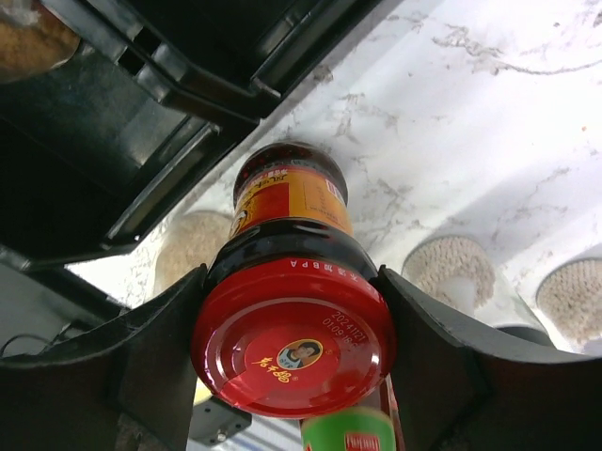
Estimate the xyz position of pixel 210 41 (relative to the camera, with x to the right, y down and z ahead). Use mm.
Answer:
(-40, -83, 165)

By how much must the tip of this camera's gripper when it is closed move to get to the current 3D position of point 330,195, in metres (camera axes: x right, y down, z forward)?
(0.017, -0.035, 0.025)

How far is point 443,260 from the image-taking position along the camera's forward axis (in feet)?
0.815

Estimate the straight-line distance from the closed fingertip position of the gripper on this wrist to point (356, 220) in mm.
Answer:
117

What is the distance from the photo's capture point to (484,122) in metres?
0.221

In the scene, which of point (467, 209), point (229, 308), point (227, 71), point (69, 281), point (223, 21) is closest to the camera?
point (229, 308)

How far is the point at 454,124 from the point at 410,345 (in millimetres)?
165

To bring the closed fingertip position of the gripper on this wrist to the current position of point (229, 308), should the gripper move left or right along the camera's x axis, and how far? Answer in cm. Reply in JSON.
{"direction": "left", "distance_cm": 1.8}

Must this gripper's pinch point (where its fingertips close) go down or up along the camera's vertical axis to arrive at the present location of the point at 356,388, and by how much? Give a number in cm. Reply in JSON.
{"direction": "down", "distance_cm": 3.2}

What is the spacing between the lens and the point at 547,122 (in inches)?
8.75

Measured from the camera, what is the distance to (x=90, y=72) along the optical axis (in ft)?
0.645

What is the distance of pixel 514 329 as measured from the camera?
0.623ft

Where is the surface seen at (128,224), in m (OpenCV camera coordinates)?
(-0.096, -0.001, 0.206)

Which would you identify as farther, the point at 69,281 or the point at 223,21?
the point at 69,281

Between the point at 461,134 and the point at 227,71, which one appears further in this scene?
the point at 461,134

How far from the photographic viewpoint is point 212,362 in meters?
0.111

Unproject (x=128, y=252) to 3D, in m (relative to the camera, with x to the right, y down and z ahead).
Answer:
(-0.104, 0.016, 0.222)

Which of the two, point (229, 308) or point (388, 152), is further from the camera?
point (388, 152)

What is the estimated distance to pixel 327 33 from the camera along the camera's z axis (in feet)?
0.528

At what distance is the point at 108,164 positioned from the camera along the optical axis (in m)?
0.226

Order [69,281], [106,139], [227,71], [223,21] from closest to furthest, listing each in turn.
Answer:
[227,71] < [223,21] < [106,139] < [69,281]

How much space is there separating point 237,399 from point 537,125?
9.01 inches

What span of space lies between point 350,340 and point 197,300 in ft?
0.167

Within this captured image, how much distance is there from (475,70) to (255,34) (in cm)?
12.3

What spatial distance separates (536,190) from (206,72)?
228 millimetres

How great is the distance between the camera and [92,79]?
198 mm

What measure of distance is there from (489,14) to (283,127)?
0.124 metres
